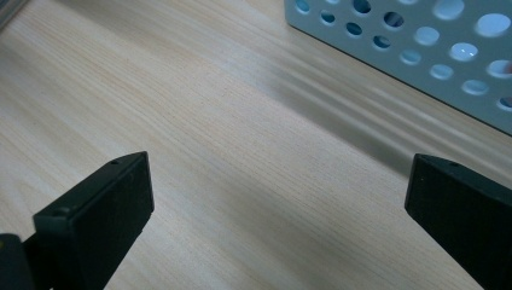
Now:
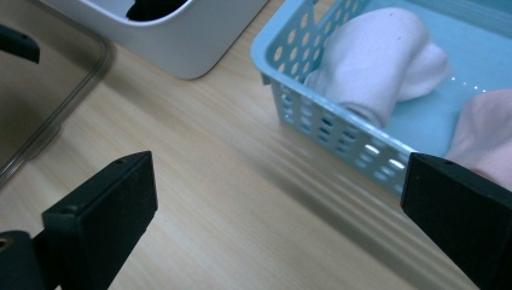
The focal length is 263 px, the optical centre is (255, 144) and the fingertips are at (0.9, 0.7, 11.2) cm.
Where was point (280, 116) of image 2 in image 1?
[287, 16]
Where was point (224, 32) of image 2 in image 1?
out of view
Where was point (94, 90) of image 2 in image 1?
[31, 2]
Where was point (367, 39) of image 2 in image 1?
out of view
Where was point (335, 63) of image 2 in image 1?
out of view
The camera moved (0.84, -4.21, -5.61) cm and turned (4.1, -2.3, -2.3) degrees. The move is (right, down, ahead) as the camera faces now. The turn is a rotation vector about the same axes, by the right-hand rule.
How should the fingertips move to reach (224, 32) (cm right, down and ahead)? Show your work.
In image 1: out of view, so can't triangulate
Estimated depth ≈ 23.1 cm
Right of the camera = (x − centre x) × depth ÷ focal length = (224 − 255) × 23.1 ÷ 263 = -2.7 cm
Down from the camera = (y − centre y) × depth ÷ focal length = (32 − 144) × 23.1 ÷ 263 = -9.8 cm
From the fingertips = (right, down, depth) − fingertips = (-2.7, -9.8, 23.1) − (0.9, 0.7, 11.2) = (-3.6, -10.5, 11.9) cm
Would the fingertips close on that exact spot? no
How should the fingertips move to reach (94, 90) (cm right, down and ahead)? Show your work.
In image 1: (31, 2)
Lens distortion: small
Without the rotation = (31, 2) rotated by (-4.1, 2.3, 2.3) degrees = (61, 21)
Parallax in y = 21 − 90 = -69 px
Pixels from centre = 21 − 144 = -123 px
Depth = (focal length × move down − pixels from centre × move ahead) ÷ parallax = (263 × (-4.21) − (-123) × (-5.61)) ÷ (-69) = (-1107.23 − 690.03) ÷ (-69) = -1797.26 ÷ (-69) = 26.0 cm
Right of the camera ≈ -16.0 cm
Down from the camera ≈ -5.5 cm
From the fingertips = (right, down, depth) − fingertips = (-16.0, -5.5, 26.0) − (0.9, 0.7, 11.2) = (-16.9, -6.2, 14.8) cm
Would the fingertips close on that exact spot? no
